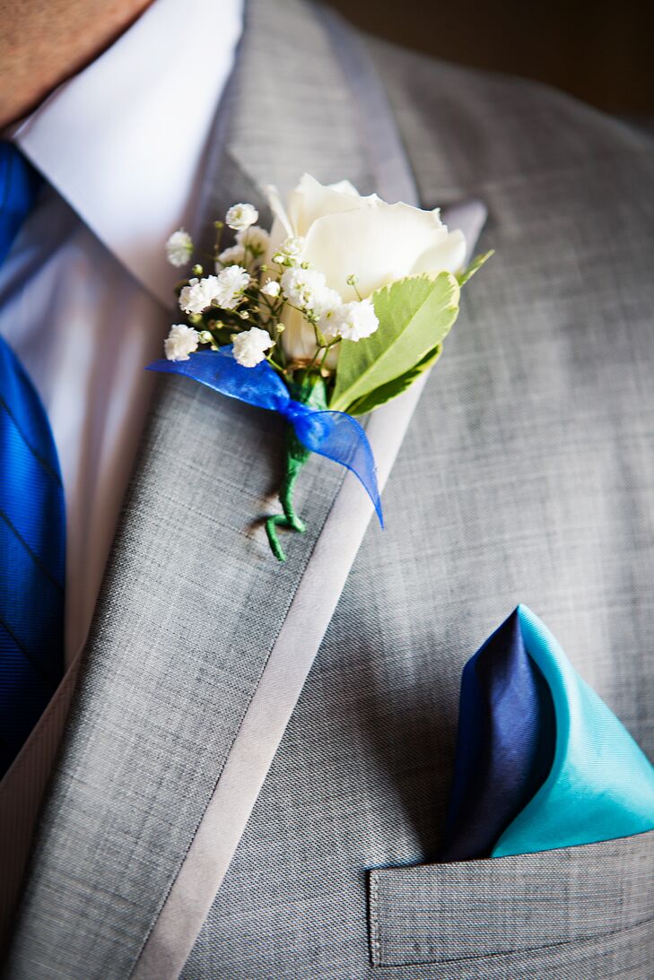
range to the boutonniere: 9.8 in.
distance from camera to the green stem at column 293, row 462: 10.8 in.
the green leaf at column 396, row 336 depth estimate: 9.8 in.
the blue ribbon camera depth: 10.4 in.
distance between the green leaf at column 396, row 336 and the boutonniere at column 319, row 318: 0.7 in.
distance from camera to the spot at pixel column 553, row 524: 11.5 in.
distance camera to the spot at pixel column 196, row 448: 11.2 in.
